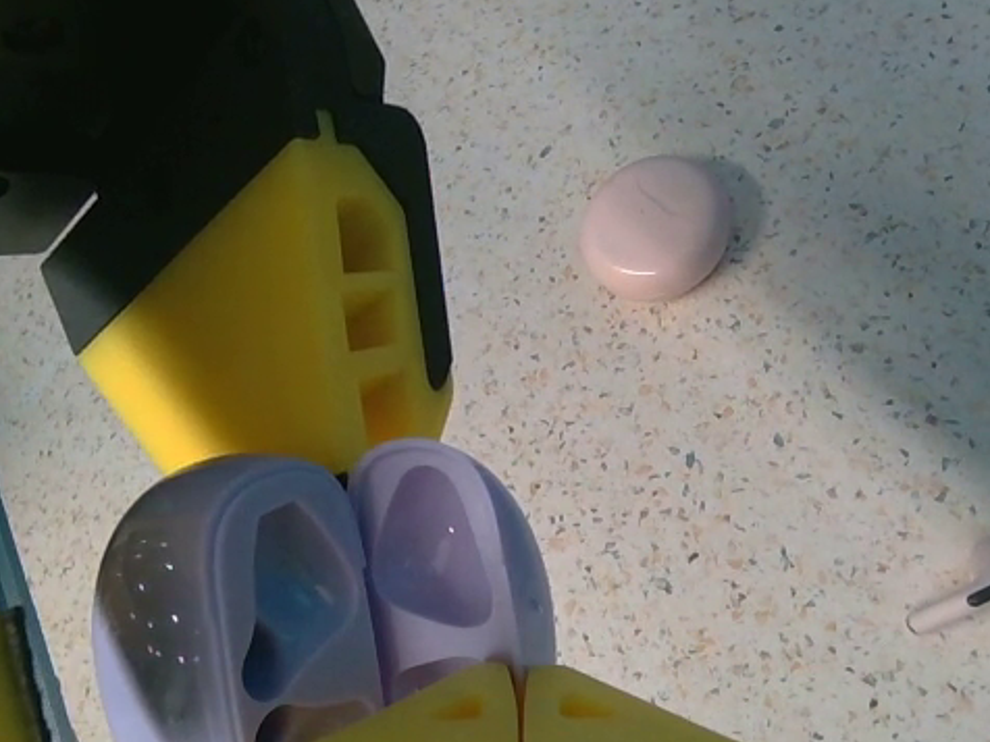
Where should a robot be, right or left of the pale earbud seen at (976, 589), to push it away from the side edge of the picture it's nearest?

Right

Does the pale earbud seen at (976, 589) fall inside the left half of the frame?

No

